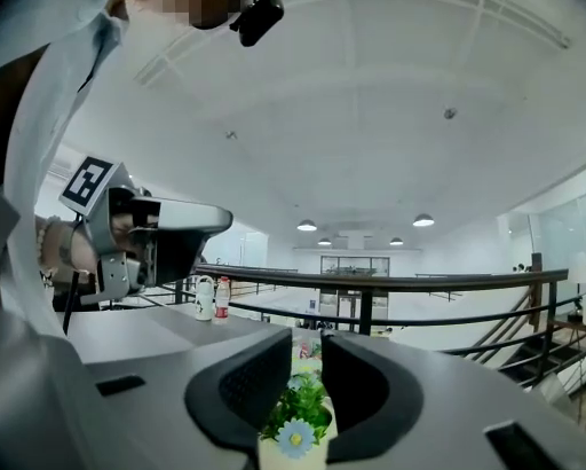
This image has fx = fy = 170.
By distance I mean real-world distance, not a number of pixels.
What's the straight distance from point column 317, row 127 over to point column 402, row 156? -> Straight line: 203 cm.
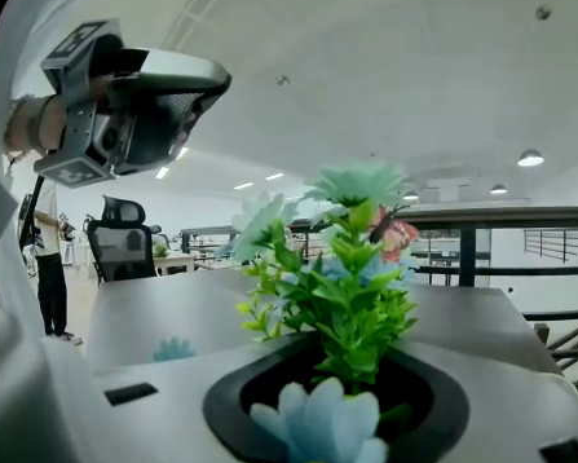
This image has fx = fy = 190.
What's the straight distance from point column 336, row 146 over to point column 495, row 142? -> Straight line: 438 cm.
